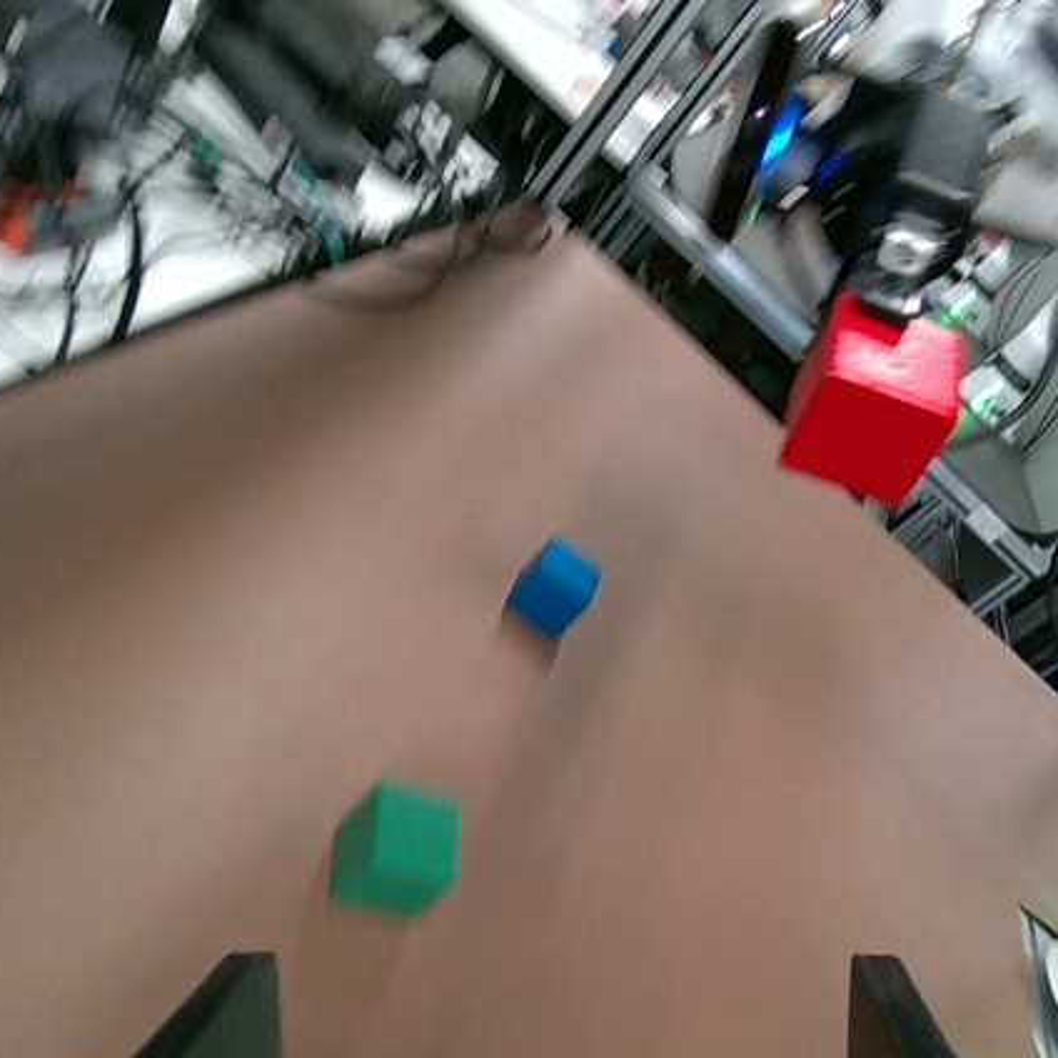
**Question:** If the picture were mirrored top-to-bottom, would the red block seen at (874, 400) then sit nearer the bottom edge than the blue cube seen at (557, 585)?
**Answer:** yes

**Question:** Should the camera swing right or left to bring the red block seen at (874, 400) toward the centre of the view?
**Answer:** right

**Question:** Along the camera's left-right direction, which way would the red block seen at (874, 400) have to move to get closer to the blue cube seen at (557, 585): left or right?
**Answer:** left

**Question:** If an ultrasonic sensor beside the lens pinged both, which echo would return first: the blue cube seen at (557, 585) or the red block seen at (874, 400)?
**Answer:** the red block

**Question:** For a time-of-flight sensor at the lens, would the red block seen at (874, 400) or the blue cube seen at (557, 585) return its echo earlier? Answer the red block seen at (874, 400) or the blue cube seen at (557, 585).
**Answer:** the red block

